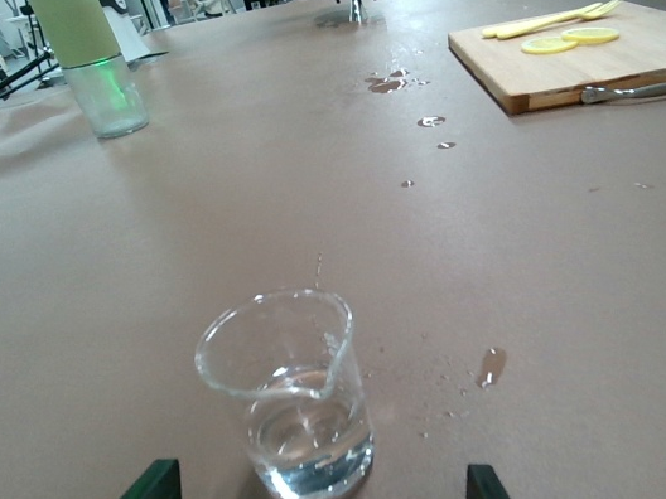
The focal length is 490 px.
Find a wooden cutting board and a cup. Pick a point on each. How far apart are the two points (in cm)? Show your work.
Wooden cutting board: at (664, 47), depth ≈ 45.5 cm
Cup: at (276, 350), depth ≈ 23.1 cm
Offset across the image ≈ 41.7 cm
Depth offset = 45.5 - 23.1 = 22.4 cm
Distance = √(offset across the image² + depth offset²) = √(41.7² + 22.4²) = 47.3 cm
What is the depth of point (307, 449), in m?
0.172
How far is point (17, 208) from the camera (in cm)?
45.5
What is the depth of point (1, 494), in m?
0.190
